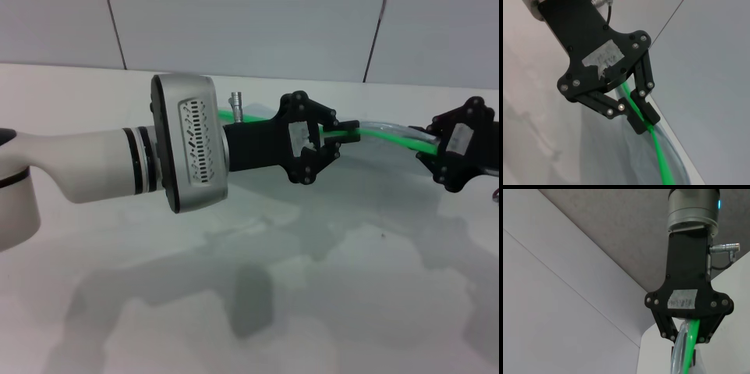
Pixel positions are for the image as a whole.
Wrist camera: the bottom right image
Estimate the camera's range to the point at <532, 275>.
Options: 327 millimeters | 609 millimeters
609 millimeters
Estimate the camera's range to the point at <614, 242>.
Options: 1751 millimeters | 965 millimeters | 532 millimeters | 293 millimeters
965 millimeters
Identify the one closer to the camera: the point at <624, 229> or the point at <741, 307>.
Options: the point at <624, 229> | the point at <741, 307>
the point at <741, 307>
How far does the camera sit from the point at <643, 295>?
Options: 3489 millimeters | 1873 millimeters | 1006 millimeters | 540 millimeters
1006 millimeters
In this image, which is closer: the point at <525, 317> or the point at <643, 318>?
Options: the point at <525, 317> | the point at <643, 318>
the point at <525, 317>
what is distance between the point at <532, 275> and the point at <643, 295>
Options: 747 millimeters | 514 millimeters
514 millimeters
